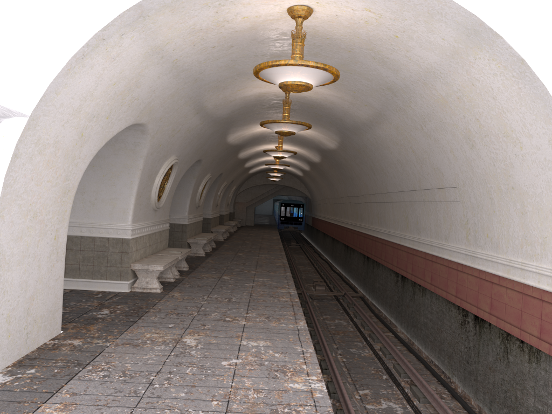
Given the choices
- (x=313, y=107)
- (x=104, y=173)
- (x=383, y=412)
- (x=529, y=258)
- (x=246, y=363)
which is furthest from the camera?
(x=313, y=107)

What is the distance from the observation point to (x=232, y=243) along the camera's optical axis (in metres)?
19.9

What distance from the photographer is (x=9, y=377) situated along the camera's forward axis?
4.47 m

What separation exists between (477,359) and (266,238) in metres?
16.9

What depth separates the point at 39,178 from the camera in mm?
4963

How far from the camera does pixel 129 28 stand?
15.3 feet

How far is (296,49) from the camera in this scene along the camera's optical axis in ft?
17.9

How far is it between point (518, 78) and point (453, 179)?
3.00 m

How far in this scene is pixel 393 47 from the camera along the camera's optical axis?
19.5ft

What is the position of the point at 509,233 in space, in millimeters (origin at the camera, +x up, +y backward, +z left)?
(-339, -6067, -2966)

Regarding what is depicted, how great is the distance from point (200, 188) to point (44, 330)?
1045 cm

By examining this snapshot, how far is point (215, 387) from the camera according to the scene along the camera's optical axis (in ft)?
14.7

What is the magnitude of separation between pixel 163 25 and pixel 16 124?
9.80 ft

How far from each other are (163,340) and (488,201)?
467cm

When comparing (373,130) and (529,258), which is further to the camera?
(373,130)

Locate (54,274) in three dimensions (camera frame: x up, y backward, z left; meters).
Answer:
(-0.80, -5.68, 2.63)

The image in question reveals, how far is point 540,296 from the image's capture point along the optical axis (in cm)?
537

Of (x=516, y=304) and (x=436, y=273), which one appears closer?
(x=516, y=304)

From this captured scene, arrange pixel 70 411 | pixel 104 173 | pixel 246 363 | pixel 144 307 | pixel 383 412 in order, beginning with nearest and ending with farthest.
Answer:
pixel 70 411 < pixel 246 363 < pixel 383 412 < pixel 144 307 < pixel 104 173

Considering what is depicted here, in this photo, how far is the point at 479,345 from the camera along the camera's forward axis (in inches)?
277

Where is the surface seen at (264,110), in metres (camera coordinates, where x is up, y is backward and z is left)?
(2.30, -11.37, 0.28)

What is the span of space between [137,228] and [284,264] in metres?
5.65

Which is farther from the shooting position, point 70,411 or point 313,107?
point 313,107
